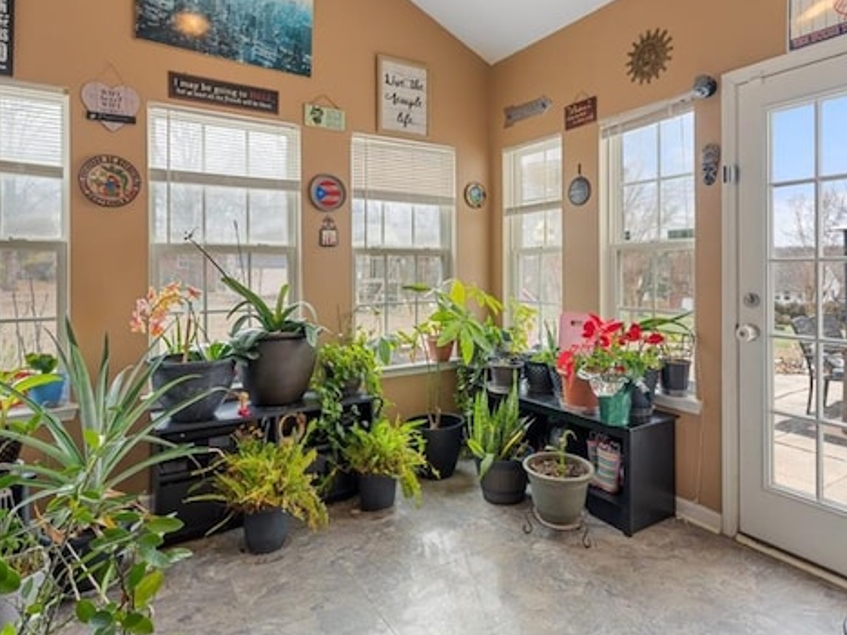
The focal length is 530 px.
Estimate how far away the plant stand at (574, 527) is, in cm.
245.7
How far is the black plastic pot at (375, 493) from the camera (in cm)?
266.4
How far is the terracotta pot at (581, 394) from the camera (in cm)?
268.8
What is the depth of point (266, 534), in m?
2.271
